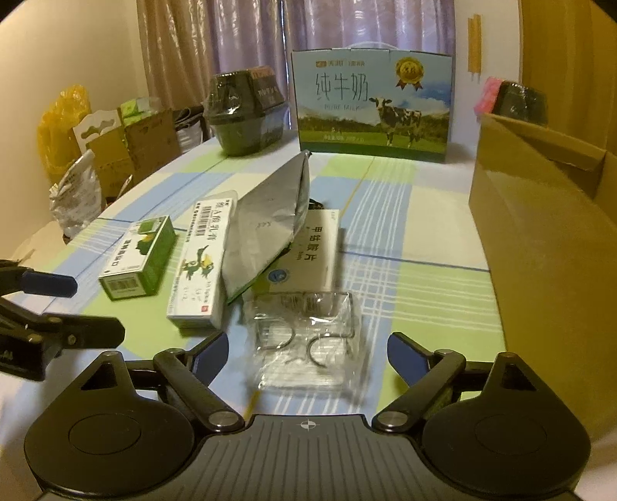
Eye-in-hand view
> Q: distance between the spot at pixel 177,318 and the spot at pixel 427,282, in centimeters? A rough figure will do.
21 cm
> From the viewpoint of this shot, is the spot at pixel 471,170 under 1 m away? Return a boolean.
true
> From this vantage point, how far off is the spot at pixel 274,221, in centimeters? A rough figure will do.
19 cm
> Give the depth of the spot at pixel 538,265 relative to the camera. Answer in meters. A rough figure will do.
0.14 m
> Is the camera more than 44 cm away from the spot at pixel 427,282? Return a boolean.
false
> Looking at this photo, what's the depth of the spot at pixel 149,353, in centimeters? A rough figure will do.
20 cm
